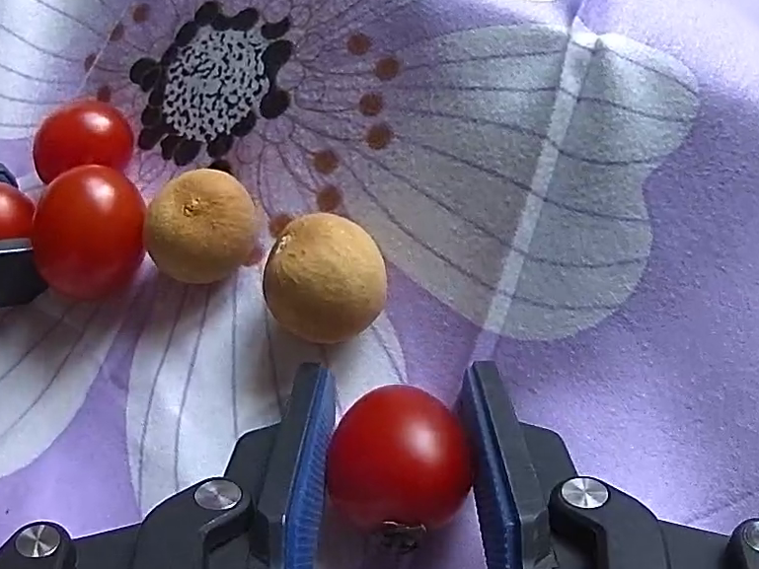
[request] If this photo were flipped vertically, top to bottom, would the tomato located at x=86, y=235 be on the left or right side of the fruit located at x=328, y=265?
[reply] Left.
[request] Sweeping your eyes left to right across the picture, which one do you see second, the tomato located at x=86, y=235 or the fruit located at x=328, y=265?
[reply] The fruit.
